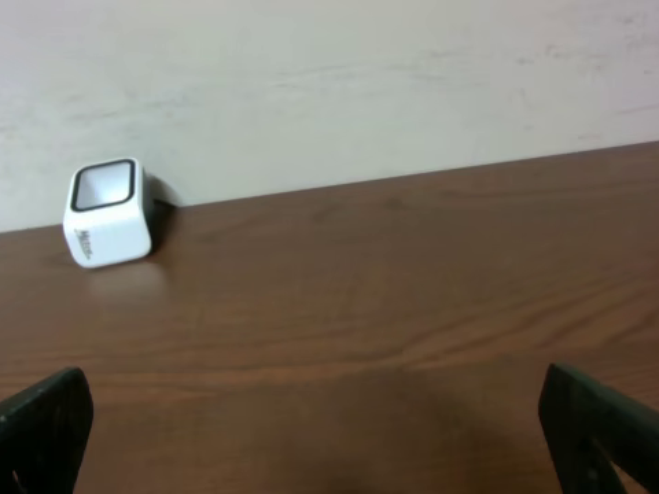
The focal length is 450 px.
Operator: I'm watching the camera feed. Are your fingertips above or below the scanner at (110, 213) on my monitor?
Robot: Below
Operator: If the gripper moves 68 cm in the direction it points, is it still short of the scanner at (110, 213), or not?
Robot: Nope
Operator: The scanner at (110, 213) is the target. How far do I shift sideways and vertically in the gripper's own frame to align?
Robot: Left: 8.5 in / down: 3.7 in
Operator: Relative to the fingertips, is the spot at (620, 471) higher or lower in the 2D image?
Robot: Lower
